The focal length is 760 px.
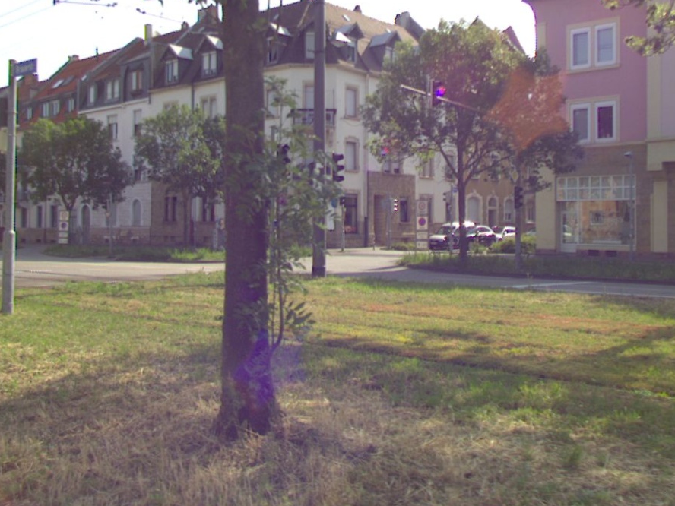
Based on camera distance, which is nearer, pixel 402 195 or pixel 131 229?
pixel 402 195

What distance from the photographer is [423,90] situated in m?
29.0

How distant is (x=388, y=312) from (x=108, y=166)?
4104 centimetres

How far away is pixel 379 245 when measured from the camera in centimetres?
5295

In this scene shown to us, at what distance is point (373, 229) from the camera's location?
53.1m

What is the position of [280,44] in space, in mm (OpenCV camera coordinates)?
(-316, -1113, 4092)

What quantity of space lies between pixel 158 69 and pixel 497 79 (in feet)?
125

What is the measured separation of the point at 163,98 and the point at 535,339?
51813 millimetres

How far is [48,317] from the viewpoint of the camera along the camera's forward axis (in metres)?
10.9

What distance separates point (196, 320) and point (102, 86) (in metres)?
57.1

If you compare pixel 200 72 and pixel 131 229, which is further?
pixel 131 229

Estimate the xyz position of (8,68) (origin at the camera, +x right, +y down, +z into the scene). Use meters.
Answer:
(-4.64, -2.53, 10.45)

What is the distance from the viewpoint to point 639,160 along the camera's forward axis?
34.0 metres

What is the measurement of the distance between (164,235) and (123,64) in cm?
1984

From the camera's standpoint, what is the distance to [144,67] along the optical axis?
5833 cm

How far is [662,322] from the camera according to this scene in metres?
11.1

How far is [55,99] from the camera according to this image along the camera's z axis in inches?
2860

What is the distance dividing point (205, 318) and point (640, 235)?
27672mm

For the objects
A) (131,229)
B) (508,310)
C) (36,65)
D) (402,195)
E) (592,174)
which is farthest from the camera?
(131,229)

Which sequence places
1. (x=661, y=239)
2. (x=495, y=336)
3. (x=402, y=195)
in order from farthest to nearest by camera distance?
(x=402, y=195)
(x=661, y=239)
(x=495, y=336)

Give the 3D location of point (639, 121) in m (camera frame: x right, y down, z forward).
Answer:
(13.46, -5.71, 33.98)

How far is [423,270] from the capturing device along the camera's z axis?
3107 centimetres

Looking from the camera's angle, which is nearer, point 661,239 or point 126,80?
point 661,239
